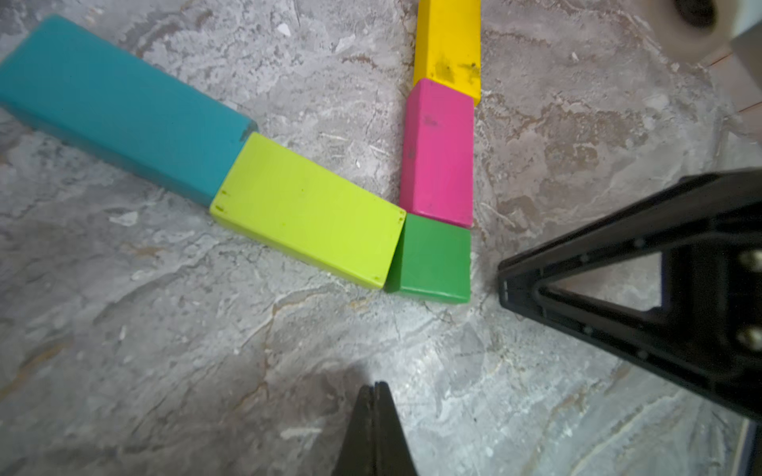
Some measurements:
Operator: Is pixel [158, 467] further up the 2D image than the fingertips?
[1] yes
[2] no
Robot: [2]
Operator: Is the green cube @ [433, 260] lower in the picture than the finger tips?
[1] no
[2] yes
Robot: [1]
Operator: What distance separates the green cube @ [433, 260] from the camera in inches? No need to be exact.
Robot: 4 inches
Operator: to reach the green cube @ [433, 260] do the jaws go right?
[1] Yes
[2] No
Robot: [1]
